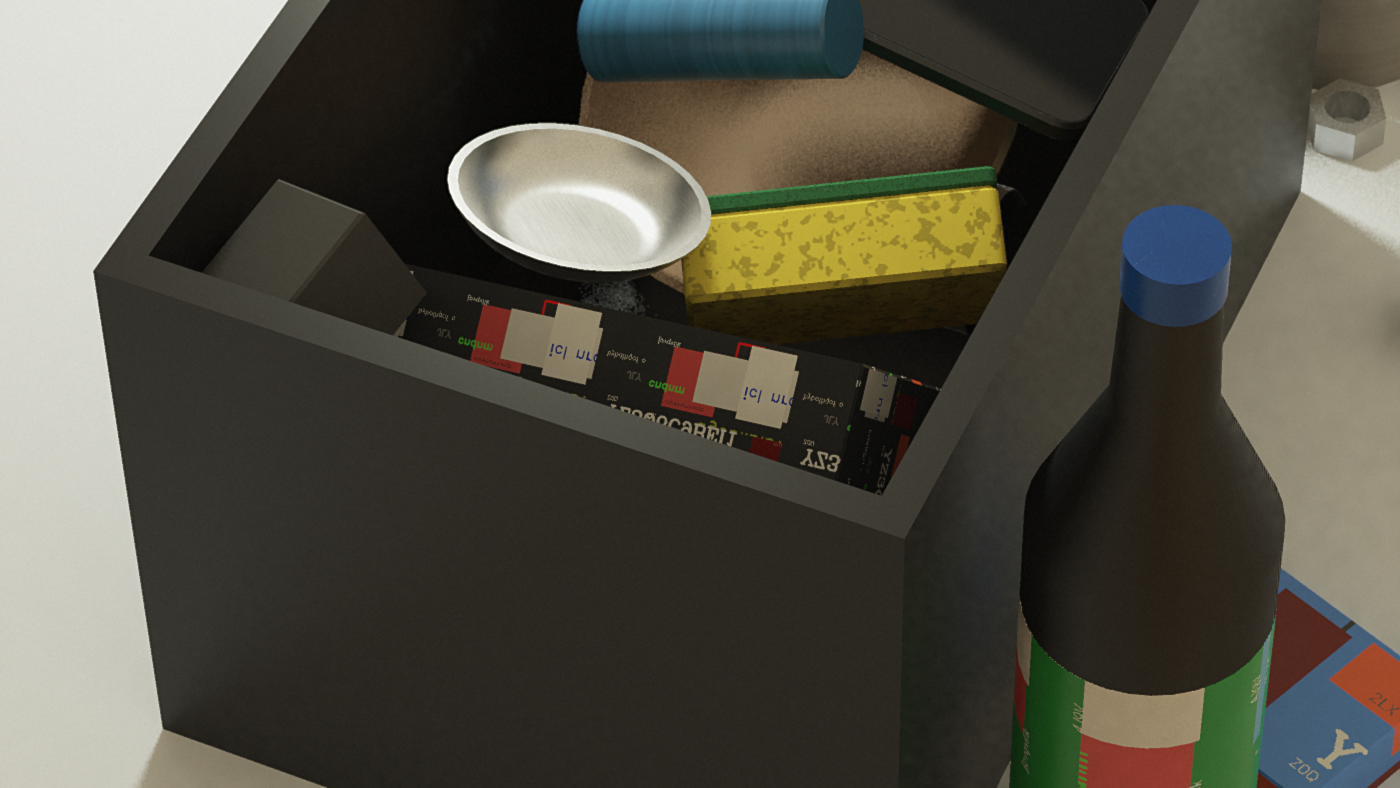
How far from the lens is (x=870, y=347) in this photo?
5.760 ft

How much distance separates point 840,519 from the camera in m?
1.420

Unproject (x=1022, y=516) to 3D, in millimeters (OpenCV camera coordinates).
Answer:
(99, 38, 1545)

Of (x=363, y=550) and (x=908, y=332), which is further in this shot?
(x=908, y=332)

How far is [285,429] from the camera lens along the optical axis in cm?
150.3

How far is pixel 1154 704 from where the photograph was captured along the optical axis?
1467mm

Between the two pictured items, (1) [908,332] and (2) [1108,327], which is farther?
(1) [908,332]

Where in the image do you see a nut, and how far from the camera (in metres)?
(1346, 106), 1.828 metres

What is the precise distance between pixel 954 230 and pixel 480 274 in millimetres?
243

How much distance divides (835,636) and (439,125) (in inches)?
12.02

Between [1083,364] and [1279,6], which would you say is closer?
[1083,364]

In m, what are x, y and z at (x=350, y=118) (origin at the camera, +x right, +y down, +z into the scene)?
(-0.112, -0.088, 1.609)

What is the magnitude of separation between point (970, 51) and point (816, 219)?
0.093 meters

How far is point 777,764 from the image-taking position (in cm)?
151.8

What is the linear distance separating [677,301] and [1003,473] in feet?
0.955

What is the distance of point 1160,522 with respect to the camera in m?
1.425

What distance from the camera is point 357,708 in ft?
5.228

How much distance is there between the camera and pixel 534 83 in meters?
1.762

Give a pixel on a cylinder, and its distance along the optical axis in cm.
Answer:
[719,39], 162.3 cm
